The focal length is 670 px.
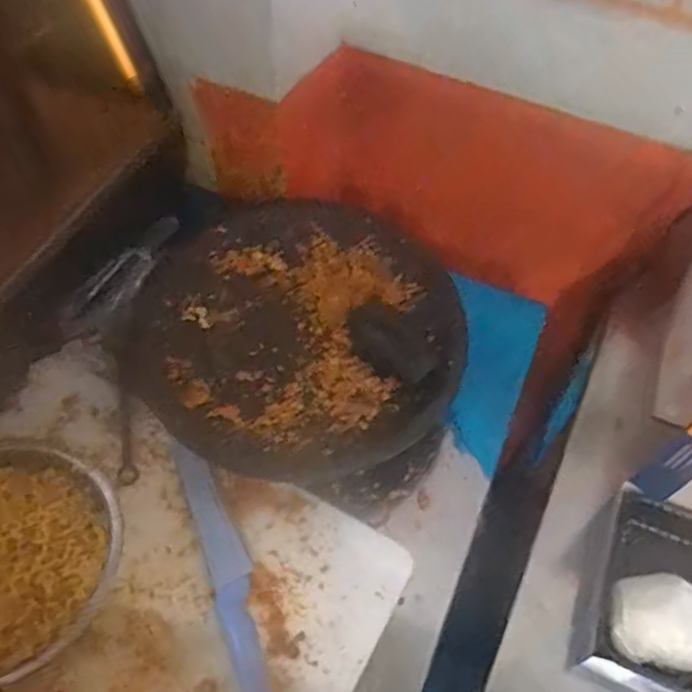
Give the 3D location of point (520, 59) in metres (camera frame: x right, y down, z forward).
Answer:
(0.198, -0.324, 0.760)

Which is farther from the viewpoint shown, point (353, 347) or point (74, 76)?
point (353, 347)

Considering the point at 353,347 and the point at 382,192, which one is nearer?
the point at 353,347

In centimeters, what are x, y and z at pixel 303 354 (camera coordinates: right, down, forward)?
(-4.4, 0.9, 70.0)

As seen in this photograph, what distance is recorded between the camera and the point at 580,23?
2.284 feet

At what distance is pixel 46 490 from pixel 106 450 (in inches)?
3.97

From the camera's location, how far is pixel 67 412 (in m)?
0.681

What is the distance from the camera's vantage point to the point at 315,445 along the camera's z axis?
2.064ft

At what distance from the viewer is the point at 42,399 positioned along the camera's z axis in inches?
26.88

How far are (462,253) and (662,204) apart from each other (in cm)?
27.0

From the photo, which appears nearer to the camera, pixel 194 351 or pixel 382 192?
pixel 194 351

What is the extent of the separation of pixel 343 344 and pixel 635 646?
1.241 feet

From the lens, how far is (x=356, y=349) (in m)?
0.696

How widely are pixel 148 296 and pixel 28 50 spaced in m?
0.291

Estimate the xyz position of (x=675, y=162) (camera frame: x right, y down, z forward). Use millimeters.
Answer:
(371, -207, 756)

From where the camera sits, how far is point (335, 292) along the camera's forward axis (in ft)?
2.431

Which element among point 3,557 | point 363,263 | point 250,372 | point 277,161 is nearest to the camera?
point 3,557

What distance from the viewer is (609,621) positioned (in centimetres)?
56.1

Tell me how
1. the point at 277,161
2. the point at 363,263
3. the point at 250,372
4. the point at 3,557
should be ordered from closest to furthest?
the point at 3,557
the point at 250,372
the point at 363,263
the point at 277,161

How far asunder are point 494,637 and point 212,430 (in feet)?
1.040

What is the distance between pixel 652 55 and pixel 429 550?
547mm

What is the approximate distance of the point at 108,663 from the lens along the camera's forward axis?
0.560m

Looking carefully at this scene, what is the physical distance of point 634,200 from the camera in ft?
2.704
